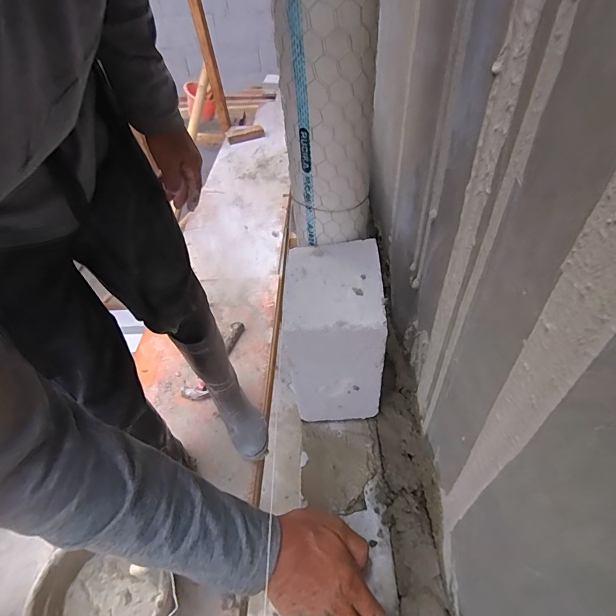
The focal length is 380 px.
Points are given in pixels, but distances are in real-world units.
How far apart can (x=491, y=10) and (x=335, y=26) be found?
0.390ft

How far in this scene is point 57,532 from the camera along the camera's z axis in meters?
0.257

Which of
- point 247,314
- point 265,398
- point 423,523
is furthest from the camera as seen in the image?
point 247,314

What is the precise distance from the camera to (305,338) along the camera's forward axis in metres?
0.362

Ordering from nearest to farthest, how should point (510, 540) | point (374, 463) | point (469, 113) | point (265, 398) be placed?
point (510, 540)
point (469, 113)
point (374, 463)
point (265, 398)

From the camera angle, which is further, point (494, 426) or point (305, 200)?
point (305, 200)

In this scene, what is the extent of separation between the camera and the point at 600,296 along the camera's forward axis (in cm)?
13.5

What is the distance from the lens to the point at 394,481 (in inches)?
17.13

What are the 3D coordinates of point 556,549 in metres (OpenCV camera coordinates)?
(0.114, 0.111, 0.173)

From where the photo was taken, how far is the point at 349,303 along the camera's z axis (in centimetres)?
36.8

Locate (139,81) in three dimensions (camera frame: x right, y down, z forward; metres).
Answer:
(-0.203, -0.272, 0.452)

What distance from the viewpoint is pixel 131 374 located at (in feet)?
2.068

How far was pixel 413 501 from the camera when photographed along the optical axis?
409 mm

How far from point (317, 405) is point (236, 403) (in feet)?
1.824

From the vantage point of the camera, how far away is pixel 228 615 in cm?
74.6

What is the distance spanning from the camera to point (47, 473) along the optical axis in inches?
9.83

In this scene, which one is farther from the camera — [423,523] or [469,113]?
[423,523]

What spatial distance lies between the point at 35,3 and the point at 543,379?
12.70 inches

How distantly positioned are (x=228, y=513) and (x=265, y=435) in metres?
0.665

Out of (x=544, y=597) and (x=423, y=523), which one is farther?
(x=423, y=523)

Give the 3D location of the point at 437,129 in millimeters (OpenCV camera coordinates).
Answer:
(111, -153, 322)

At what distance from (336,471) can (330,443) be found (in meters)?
0.036

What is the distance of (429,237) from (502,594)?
276 mm
